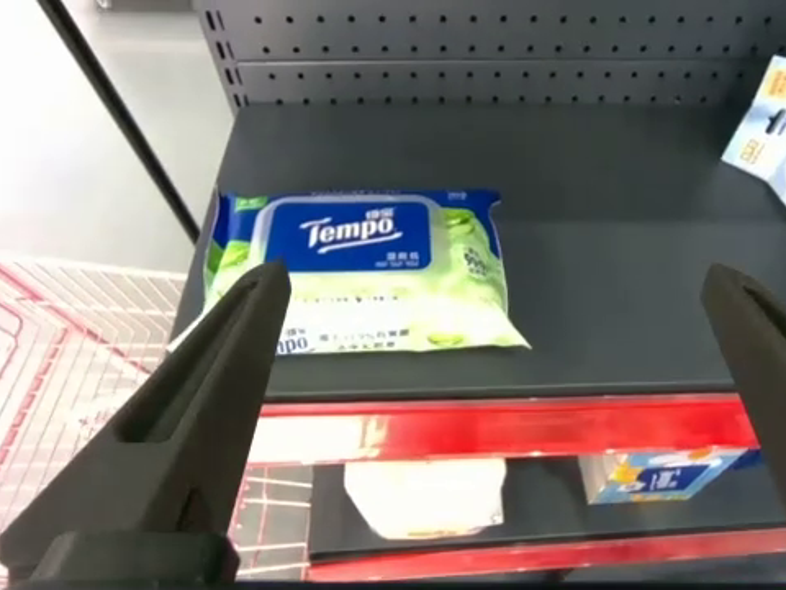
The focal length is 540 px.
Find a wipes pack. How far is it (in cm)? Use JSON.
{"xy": [388, 254], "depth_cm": 31.1}
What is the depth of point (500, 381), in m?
0.325
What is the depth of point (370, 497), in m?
0.526
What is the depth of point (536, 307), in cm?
35.9
